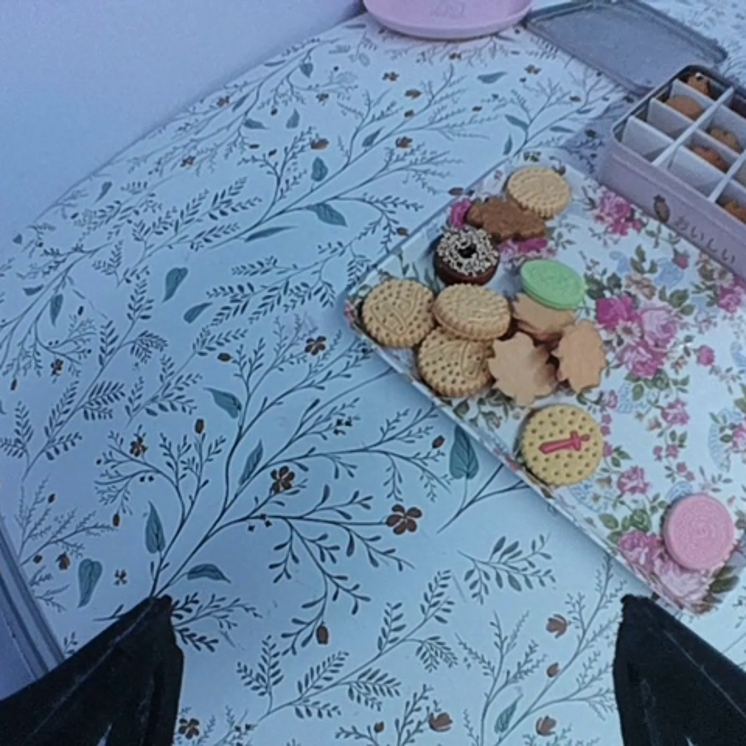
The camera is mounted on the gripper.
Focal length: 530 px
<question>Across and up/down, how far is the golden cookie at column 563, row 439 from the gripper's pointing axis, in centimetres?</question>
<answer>right: 9.5, then down: 7.5</answer>
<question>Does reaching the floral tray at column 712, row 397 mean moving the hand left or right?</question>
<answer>right</answer>
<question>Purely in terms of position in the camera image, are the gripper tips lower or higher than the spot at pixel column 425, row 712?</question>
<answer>higher</answer>
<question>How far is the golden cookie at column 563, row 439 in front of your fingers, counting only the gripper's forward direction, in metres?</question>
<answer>0.182</answer>
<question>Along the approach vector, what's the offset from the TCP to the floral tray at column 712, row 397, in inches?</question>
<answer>7.8</answer>
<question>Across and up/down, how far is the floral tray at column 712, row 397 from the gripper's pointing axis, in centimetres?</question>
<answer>right: 20.1, then down: 5.8</answer>
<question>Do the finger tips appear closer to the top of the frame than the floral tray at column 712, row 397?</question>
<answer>no</answer>
